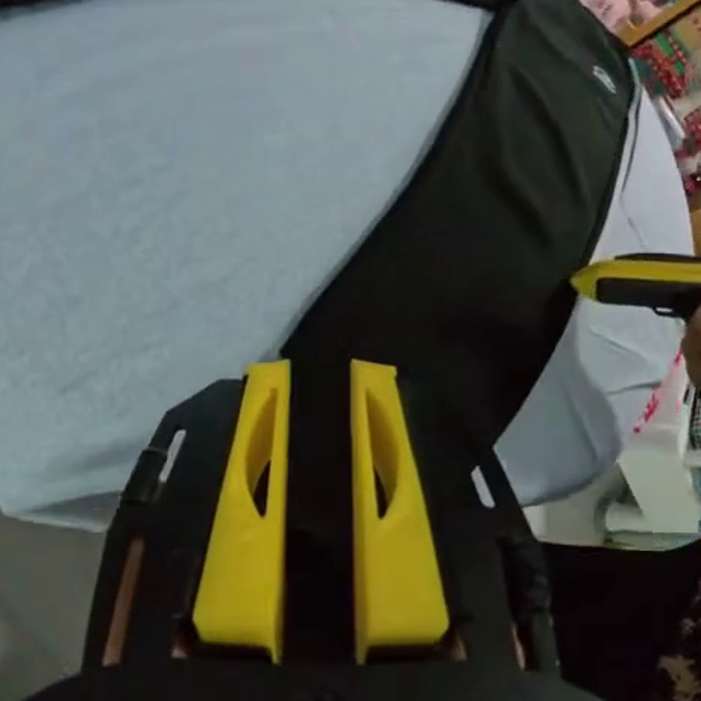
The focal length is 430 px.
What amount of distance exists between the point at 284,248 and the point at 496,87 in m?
0.360

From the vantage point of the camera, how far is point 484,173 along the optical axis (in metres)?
0.417

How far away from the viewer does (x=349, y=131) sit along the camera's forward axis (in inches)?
14.66

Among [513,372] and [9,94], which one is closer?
[9,94]

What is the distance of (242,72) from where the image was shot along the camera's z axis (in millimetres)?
333

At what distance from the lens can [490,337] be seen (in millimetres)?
378

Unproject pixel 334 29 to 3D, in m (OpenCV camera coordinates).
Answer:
(-0.011, -0.347, 0.393)

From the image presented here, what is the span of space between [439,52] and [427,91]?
9.0 cm

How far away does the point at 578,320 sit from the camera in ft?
1.468

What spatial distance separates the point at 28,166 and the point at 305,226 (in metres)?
0.219

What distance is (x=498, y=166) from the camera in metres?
0.429

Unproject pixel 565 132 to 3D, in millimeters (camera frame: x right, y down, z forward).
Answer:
(296, -298, 509)

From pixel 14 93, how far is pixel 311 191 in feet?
0.855

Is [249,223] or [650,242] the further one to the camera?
[650,242]

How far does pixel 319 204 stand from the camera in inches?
13.58

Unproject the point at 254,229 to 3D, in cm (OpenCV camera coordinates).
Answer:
(-7.2, -9.2, 31.6)

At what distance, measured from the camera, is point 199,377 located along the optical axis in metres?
0.278

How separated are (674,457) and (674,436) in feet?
0.248

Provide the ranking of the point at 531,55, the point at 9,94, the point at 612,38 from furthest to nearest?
the point at 612,38 > the point at 531,55 > the point at 9,94

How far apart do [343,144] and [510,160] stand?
200mm

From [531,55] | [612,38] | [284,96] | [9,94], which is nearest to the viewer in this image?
[9,94]

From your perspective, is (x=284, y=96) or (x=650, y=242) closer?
(x=284, y=96)

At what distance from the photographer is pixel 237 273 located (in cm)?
30.5
